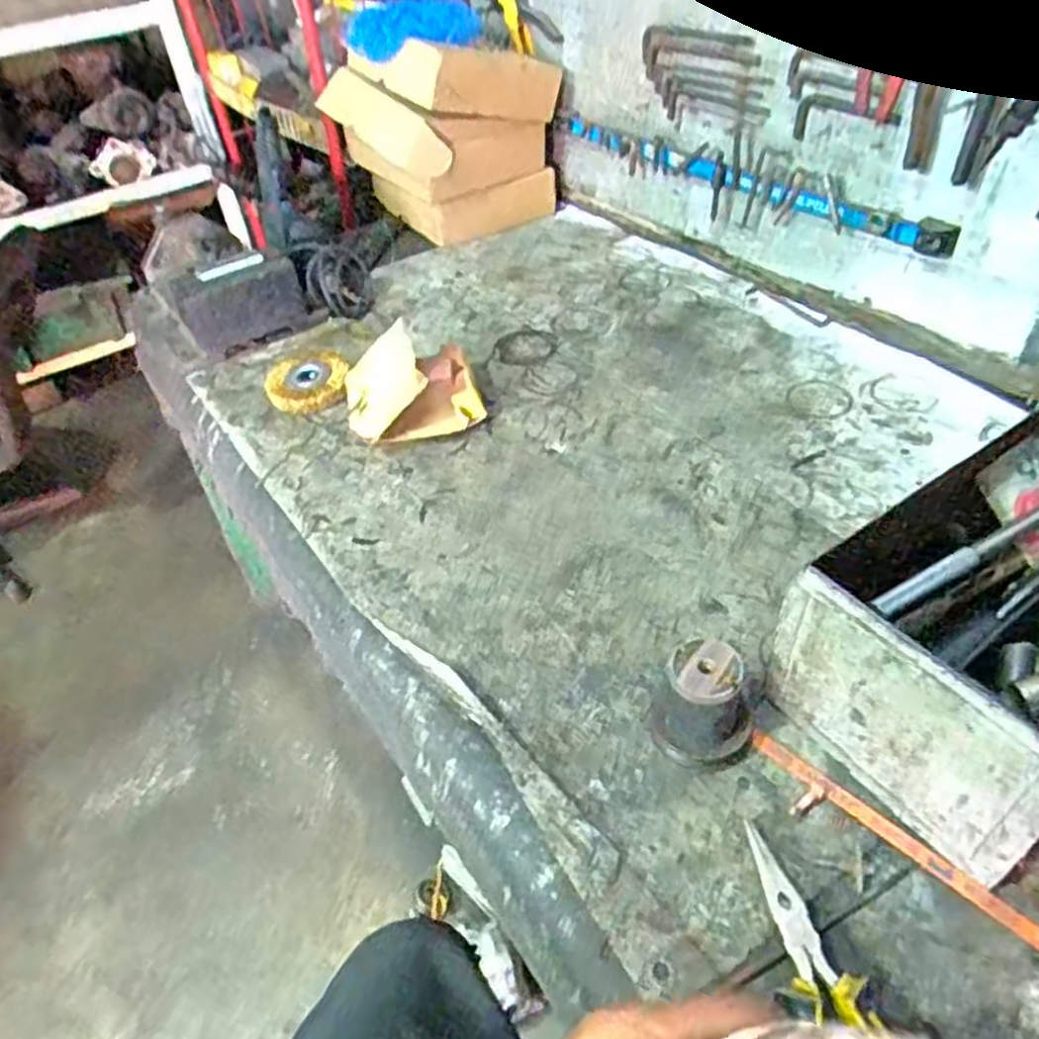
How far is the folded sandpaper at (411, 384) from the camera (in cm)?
87.7
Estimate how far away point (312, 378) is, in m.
0.933
